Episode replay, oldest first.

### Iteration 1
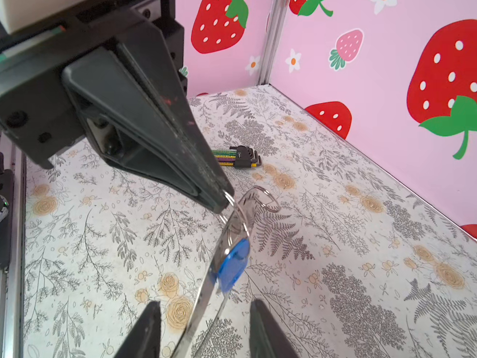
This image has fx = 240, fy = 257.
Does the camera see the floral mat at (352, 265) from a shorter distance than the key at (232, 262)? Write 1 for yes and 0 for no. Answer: 0
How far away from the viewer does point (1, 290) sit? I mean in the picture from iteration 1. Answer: about 288 millimeters
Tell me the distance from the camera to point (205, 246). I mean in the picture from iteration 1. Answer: about 393 millimeters

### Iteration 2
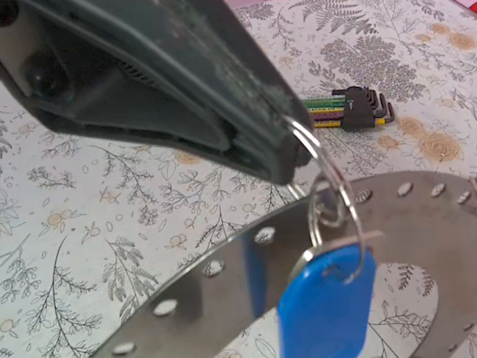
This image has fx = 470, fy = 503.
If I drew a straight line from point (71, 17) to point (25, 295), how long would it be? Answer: about 373 millimeters
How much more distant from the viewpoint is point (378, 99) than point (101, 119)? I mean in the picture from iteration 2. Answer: about 395 millimeters

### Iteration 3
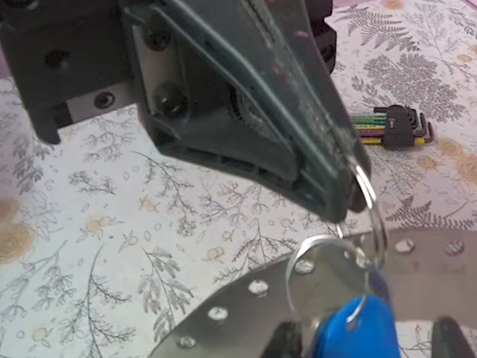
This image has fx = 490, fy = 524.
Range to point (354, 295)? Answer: about 111 millimeters
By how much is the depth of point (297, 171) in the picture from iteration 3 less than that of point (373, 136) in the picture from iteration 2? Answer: 391 millimeters
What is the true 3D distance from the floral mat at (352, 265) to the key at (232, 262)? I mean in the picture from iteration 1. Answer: about 365 millimeters

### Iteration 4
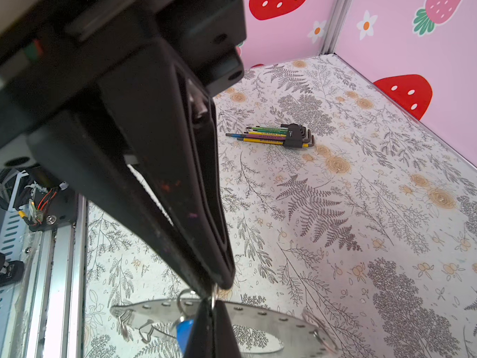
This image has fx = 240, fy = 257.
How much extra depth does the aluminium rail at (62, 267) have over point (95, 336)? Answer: about 43 millimeters
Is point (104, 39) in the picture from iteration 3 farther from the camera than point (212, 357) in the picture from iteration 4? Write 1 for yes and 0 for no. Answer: 1
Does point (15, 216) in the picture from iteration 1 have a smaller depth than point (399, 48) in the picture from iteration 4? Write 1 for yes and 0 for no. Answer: 1
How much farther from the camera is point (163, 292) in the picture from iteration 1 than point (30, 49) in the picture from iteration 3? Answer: 186 millimeters
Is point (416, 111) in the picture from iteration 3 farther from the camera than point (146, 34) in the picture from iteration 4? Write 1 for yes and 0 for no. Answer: 1
